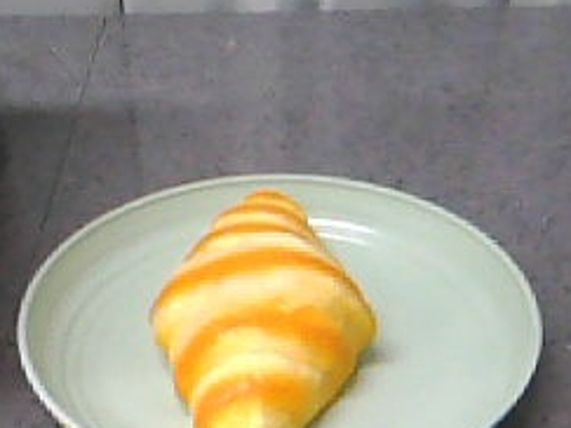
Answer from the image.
Query: Within the frame, could more equal-width items be lined up side by side to the right of the plate at (447,368) than to its left?
Result: no
Query: If a printed copy of the photo were rotated by 180 degrees once, where would the plate at (447,368) be, left or right?
Result: left
